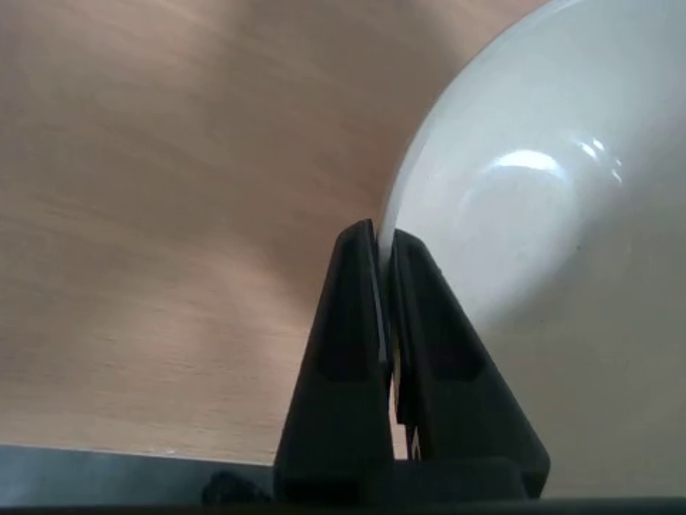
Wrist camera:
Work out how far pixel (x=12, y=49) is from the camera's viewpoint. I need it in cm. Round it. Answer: Roughly 13 centimetres.
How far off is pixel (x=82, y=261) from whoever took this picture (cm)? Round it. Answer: Roughly 12 centimetres.
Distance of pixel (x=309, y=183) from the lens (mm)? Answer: Roughly 161 millimetres.
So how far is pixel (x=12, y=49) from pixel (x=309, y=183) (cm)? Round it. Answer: Roughly 9 centimetres.
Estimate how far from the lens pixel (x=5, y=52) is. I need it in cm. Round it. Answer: Roughly 13 centimetres.
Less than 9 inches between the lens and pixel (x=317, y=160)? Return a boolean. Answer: True
